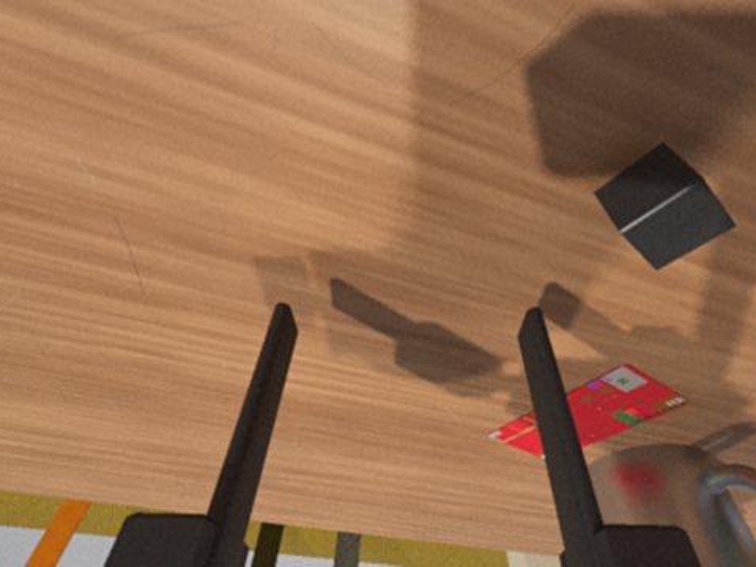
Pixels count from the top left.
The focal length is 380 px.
What depth does the camera see the card at (cm)? Return JSON.
=> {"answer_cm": 19.1}
Still short of the point at (177, 241) after the jaws advance 1 centimetre straight ahead? Return JSON.
=> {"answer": true}
What depth does the camera see the mug at (cm)? Return JSON.
=> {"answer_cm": 19.5}
Left or right of the claw is the block? Return JSON.
=> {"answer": "right"}
